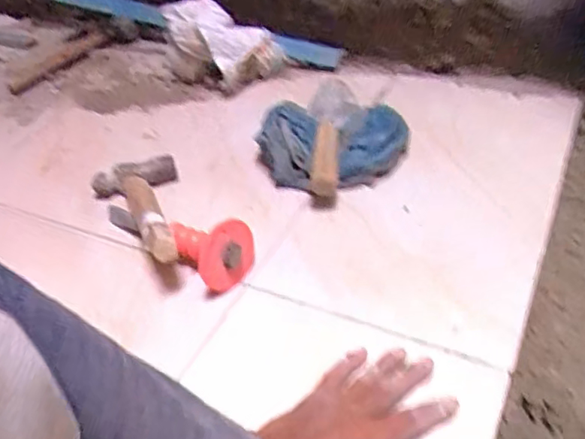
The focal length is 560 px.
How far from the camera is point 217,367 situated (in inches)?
24.44

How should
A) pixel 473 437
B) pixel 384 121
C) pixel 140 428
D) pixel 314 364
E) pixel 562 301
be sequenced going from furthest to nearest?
pixel 384 121
pixel 562 301
pixel 314 364
pixel 473 437
pixel 140 428

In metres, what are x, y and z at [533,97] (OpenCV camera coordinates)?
(0.371, -0.188, 0.863)

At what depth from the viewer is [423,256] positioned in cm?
63.5

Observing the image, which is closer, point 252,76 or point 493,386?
point 493,386

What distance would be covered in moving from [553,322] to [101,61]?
3.173 ft

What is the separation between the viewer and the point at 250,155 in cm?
79.8

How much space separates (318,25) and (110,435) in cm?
87.1

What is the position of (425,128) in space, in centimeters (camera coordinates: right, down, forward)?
(21.0, -14.4, 88.6)

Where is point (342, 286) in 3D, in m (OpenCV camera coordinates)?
(0.054, 0.073, 0.606)

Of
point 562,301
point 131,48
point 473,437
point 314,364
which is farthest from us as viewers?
point 131,48

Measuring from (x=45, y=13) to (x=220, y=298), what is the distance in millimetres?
1080

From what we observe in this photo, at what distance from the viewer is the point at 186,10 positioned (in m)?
0.919

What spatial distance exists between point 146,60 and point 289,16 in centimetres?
30.2

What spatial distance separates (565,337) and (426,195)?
229 mm

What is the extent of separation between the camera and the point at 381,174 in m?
0.740

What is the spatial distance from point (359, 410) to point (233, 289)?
0.688 ft

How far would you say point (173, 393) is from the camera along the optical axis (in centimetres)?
36.4

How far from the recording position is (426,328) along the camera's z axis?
1.821 ft

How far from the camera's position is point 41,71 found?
1.121 meters

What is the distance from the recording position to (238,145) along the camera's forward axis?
82.7cm

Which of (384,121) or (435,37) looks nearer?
(384,121)
